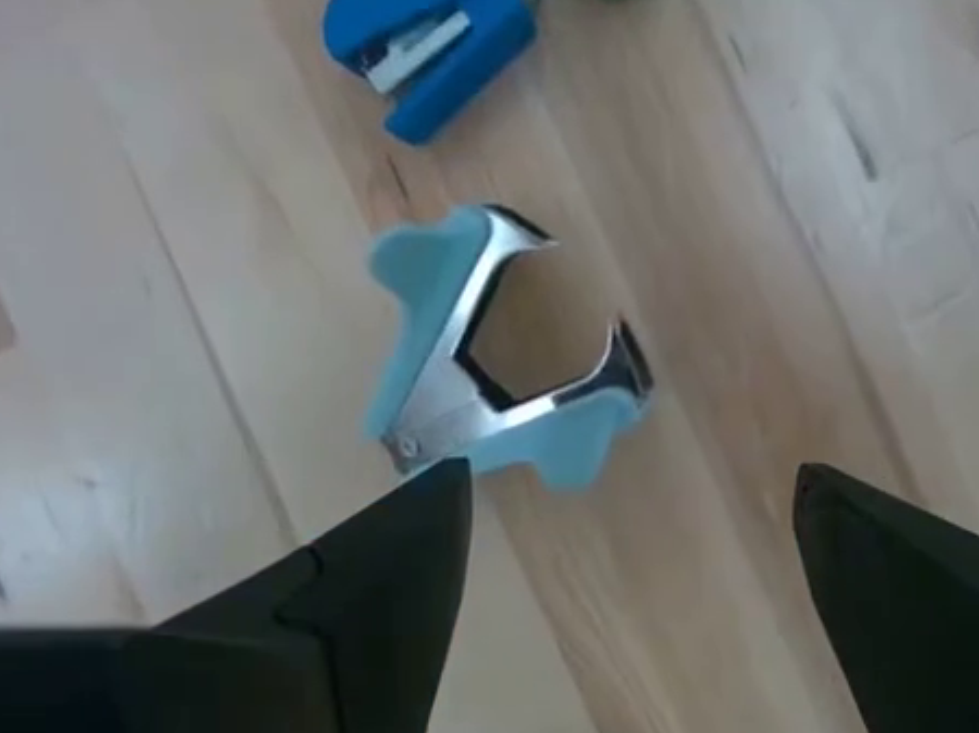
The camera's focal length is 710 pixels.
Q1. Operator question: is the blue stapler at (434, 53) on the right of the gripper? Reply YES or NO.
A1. NO

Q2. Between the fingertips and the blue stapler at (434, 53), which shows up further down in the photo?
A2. the fingertips

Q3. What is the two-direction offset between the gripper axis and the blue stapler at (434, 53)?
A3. left: 3.5 cm, then up: 6.5 cm

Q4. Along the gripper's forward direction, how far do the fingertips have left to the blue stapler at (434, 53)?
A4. 4.4 cm

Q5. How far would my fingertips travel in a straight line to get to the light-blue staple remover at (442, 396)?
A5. 4.2 cm

